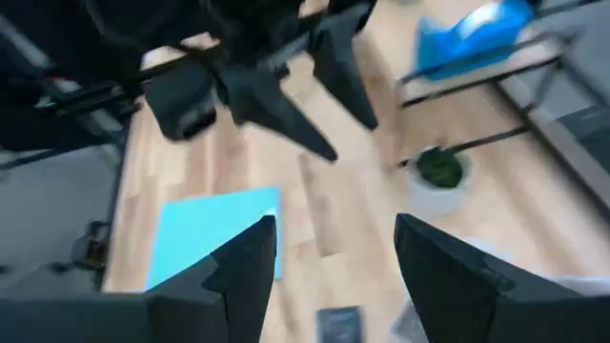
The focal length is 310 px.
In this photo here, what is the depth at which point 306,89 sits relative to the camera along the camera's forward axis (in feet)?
2.143

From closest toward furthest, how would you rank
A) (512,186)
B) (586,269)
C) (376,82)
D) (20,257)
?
1. (586,269)
2. (512,186)
3. (376,82)
4. (20,257)

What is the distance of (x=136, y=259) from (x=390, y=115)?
0.507 m

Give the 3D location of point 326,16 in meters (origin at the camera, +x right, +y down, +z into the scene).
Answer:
(0.014, -0.109, 0.215)

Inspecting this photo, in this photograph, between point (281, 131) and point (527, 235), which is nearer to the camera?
point (281, 131)

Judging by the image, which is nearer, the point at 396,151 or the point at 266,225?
the point at 266,225

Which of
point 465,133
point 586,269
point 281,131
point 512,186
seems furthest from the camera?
point 465,133

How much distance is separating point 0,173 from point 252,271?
2881 millimetres

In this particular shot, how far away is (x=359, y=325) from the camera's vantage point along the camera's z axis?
1.288ft

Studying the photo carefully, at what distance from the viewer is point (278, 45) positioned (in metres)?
0.208

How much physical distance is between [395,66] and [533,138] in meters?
0.256

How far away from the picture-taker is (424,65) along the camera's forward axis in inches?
15.08

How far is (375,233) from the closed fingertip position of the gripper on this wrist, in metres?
0.365

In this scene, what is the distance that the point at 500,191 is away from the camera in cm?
44.7

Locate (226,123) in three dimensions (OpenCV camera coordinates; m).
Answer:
(-0.168, -0.105, 0.649)

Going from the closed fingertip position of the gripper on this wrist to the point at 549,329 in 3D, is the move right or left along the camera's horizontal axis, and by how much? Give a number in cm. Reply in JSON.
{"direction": "right", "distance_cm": 2.7}

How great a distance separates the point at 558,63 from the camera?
38.2 cm

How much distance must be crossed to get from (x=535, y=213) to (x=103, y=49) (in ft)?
2.839

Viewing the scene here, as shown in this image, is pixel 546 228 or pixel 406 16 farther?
pixel 406 16

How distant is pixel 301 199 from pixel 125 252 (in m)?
0.318

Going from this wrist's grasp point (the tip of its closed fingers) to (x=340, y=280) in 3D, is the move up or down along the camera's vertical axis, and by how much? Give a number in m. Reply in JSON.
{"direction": "down", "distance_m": 0.130}

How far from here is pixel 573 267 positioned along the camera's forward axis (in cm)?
37.9

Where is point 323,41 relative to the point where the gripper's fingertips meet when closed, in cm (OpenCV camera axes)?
(0.1, -11.1, 10.7)

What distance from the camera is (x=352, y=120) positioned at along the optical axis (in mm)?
579

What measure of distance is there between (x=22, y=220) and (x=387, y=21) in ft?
7.628

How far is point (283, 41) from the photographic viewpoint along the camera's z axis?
0.689 ft

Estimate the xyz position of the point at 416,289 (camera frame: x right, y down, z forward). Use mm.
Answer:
(32, 34, 90)
